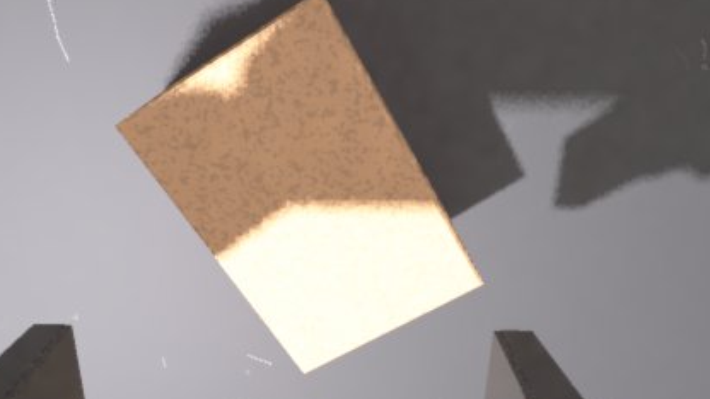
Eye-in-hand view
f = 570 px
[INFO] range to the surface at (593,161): 7 in
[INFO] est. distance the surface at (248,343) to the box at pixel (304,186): 3 in
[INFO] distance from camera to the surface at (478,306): 8 in
